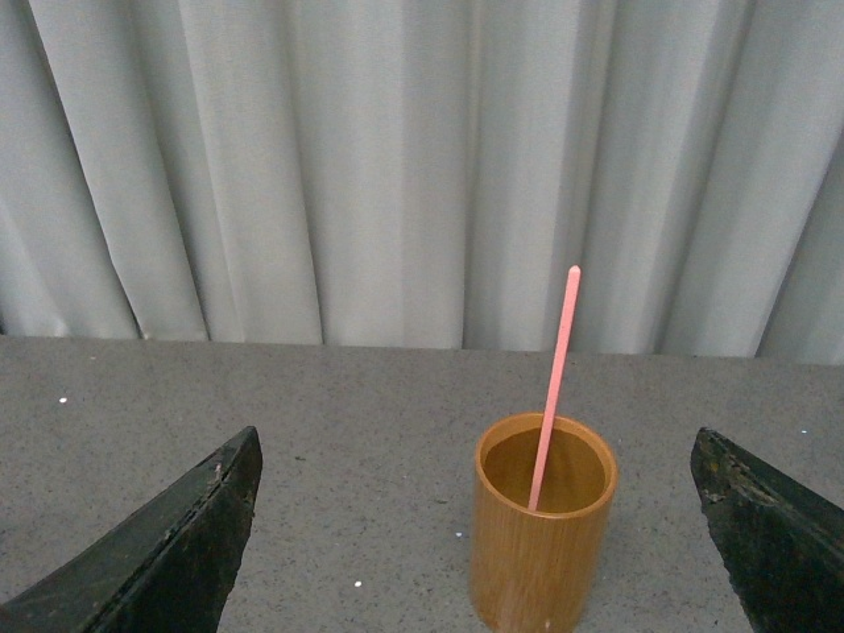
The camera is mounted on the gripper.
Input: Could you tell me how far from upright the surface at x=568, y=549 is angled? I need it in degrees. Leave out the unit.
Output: 0
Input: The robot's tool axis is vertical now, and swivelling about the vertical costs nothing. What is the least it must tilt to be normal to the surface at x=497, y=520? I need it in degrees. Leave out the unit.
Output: 90
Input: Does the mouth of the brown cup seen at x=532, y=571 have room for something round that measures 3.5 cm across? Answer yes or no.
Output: yes
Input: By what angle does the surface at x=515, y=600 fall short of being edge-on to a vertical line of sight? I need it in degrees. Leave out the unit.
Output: 0
